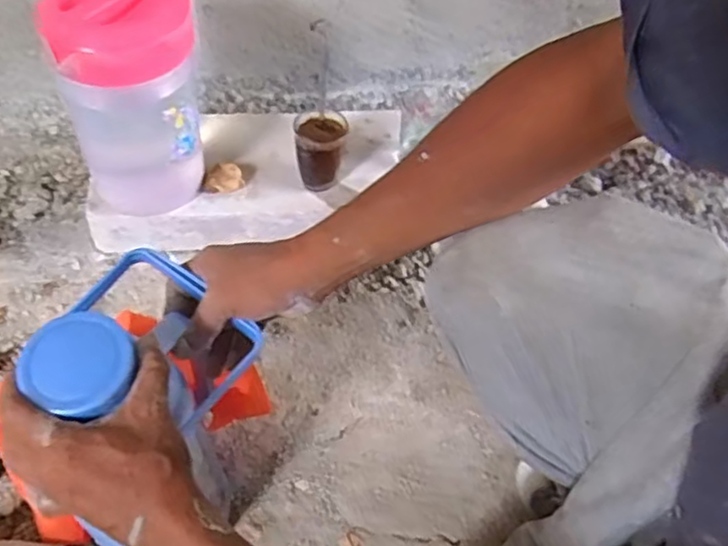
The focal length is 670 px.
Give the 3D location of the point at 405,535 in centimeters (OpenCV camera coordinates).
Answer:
(4.3, 27.9, 72.4)

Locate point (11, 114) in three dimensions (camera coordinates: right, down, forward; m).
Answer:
(-0.533, -0.240, 0.970)

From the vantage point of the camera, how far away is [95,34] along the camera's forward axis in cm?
63.1

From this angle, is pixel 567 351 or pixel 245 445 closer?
pixel 567 351

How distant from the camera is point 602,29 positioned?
1.425 feet

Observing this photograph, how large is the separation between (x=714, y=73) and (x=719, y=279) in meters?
0.167

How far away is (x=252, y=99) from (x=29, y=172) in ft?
1.154

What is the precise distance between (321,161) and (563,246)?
1.479 feet

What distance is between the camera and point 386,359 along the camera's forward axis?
2.773 feet

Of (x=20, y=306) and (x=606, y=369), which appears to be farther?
(x=20, y=306)

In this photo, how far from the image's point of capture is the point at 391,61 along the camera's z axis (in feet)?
3.375

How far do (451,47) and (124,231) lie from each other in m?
0.560

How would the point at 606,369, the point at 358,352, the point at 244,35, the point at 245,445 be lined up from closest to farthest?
the point at 606,369
the point at 245,445
the point at 358,352
the point at 244,35

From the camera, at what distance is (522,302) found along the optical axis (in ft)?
1.536

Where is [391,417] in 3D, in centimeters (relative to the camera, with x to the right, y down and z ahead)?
(3.1, 16.9, 79.8)

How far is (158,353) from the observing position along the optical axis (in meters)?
0.435

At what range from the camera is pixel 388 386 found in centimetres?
82.1

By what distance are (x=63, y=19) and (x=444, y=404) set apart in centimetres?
59.1

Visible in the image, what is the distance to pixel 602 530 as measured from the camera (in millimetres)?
452

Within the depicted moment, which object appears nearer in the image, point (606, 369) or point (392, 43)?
point (606, 369)

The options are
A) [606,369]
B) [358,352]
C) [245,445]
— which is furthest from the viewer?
[358,352]

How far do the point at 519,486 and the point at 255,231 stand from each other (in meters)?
0.436

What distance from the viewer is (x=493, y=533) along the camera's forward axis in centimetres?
73.8
